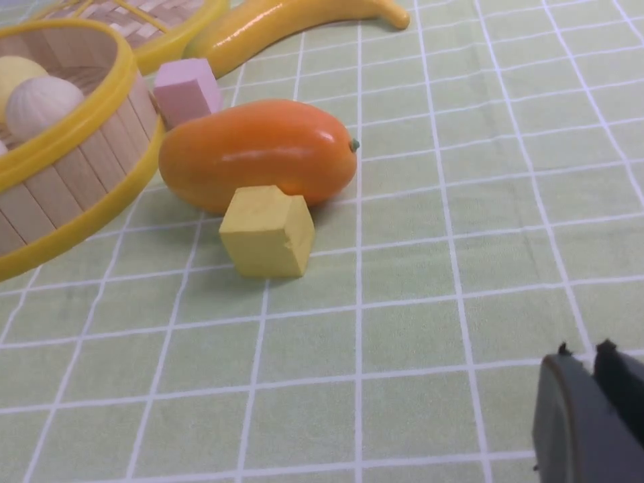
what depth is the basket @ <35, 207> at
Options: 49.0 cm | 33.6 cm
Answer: 33.6 cm
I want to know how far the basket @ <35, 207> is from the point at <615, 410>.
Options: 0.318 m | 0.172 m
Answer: 0.318 m
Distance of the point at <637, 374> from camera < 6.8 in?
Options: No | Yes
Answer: Yes
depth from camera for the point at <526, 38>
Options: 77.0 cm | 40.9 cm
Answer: 40.9 cm
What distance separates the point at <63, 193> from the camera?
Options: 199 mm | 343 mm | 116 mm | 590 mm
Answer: 343 mm
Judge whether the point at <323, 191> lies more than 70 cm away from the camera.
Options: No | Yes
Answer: No
